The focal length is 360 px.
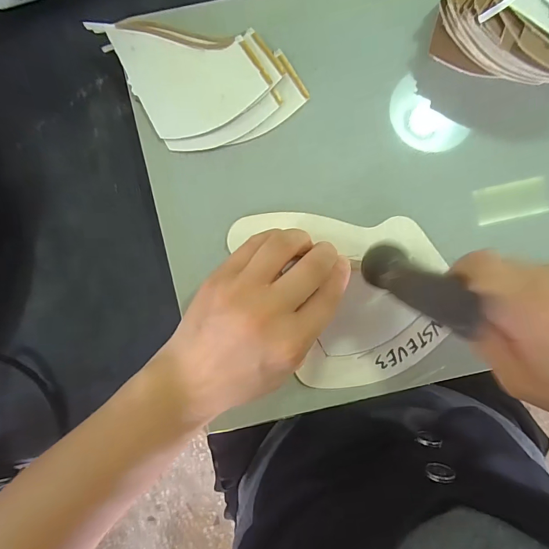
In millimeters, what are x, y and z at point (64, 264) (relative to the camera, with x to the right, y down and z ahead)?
(-153, -8, 271)

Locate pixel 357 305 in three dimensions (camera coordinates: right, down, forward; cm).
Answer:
(5.9, 2.1, 25.3)

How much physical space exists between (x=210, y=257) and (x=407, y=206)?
14.3 centimetres

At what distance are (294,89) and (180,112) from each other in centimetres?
7.7

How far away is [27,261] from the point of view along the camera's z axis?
10.64 inches

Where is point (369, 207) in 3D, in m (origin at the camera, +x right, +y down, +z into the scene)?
(0.068, -0.048, 0.251)

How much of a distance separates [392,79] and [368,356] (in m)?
0.195

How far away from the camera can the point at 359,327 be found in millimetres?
254

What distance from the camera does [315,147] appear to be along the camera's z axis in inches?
9.77

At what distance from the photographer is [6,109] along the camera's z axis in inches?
10.07

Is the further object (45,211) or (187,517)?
(187,517)

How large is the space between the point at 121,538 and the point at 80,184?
115.1 cm

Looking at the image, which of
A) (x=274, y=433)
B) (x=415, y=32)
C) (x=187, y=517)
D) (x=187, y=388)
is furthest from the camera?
(x=187, y=517)

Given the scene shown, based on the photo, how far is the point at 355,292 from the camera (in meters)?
0.253

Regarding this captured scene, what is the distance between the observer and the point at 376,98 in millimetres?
248

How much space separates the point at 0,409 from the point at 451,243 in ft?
1.151

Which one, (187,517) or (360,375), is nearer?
(360,375)

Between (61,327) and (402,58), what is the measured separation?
0.312m

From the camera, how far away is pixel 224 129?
24.2cm

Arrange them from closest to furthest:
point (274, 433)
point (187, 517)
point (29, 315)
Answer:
point (29, 315) → point (274, 433) → point (187, 517)

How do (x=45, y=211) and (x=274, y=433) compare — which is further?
(x=274, y=433)

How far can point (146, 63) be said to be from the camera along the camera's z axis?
0.236m

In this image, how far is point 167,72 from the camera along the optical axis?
0.236 metres
